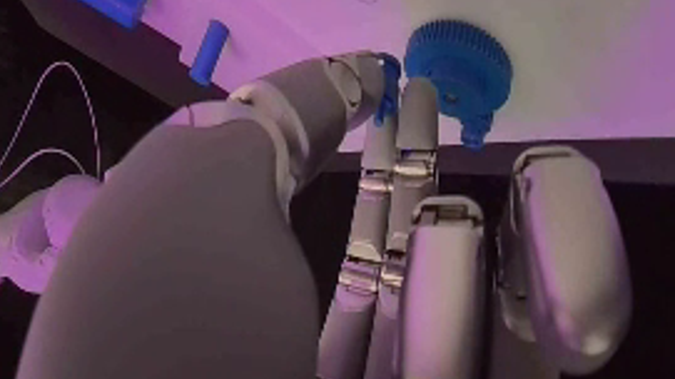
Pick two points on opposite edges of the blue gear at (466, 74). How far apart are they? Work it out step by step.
Physical span ~ 5.2 cm
Edge pixels: (426, 25), (494, 108)
Span in pixels = sqrt((494 - 426)**2 + (108 - 25)**2) = 107 px
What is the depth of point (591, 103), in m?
0.14
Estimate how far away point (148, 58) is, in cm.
46.8
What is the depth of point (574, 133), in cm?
16.3
